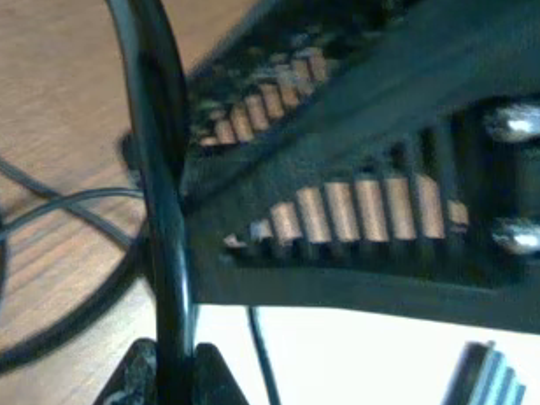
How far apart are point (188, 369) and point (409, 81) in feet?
0.17

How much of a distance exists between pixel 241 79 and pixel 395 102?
5.5cm

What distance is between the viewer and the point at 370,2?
136 millimetres

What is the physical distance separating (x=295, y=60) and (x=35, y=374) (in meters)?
0.27

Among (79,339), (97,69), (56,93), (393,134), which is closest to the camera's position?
(393,134)

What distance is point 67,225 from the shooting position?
361 mm

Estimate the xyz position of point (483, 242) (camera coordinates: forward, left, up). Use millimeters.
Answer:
(105, -36, -7)

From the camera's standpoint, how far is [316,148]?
0.09 meters

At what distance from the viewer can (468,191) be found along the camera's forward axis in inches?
3.99

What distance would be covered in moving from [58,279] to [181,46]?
0.24 m

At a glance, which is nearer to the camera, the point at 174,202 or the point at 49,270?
the point at 174,202

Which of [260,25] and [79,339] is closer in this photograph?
[260,25]

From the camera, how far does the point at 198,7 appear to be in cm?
51.7

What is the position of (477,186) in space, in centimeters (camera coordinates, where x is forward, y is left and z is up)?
(10.0, -3.4, 0.3)

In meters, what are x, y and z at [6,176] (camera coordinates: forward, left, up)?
(0.344, 0.169, 0.016)

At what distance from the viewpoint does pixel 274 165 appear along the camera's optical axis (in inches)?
3.61

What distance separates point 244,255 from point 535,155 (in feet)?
0.16

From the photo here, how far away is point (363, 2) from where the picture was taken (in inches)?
5.35

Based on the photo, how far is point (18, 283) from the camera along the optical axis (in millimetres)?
328

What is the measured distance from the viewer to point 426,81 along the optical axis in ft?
0.28

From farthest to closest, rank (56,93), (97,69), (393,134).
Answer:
1. (97,69)
2. (56,93)
3. (393,134)

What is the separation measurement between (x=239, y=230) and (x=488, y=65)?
0.147 ft

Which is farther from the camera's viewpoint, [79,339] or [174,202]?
[79,339]
